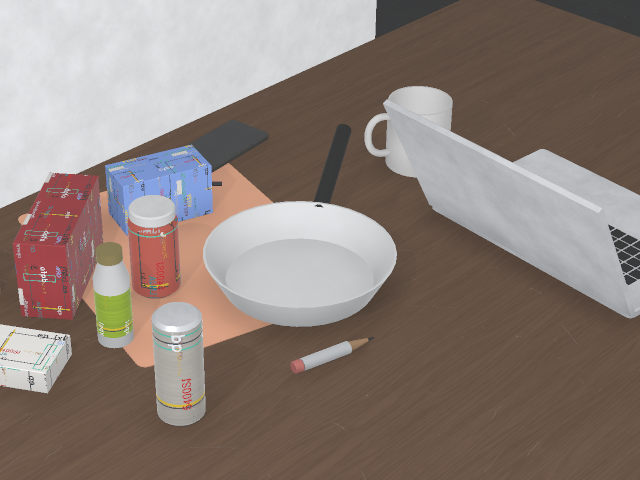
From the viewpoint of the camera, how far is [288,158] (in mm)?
2055

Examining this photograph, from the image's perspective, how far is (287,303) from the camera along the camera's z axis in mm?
1744

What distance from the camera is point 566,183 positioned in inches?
78.04

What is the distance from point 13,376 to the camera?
159.7 centimetres

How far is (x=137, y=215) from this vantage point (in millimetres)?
1694

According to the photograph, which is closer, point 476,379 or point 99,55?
point 476,379

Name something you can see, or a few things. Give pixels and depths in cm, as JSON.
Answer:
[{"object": "phone", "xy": [228, 142], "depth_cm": 207.3}, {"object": "marker", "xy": [326, 355], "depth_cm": 164.5}]

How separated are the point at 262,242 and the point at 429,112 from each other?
0.357m

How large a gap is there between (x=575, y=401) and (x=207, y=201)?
0.584 metres

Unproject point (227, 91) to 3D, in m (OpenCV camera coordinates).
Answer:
(-0.169, -0.272, 2.614)

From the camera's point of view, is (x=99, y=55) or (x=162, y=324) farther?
(x=99, y=55)

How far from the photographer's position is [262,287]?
1772mm

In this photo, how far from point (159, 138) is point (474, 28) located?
0.642m

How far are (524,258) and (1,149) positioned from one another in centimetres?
89.9

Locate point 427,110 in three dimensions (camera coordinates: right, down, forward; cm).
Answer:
(15.4, -18.6, 205.2)

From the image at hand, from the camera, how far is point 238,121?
212.8 centimetres

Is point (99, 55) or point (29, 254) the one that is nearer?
point (29, 254)

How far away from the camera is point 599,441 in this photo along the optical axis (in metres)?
1.544
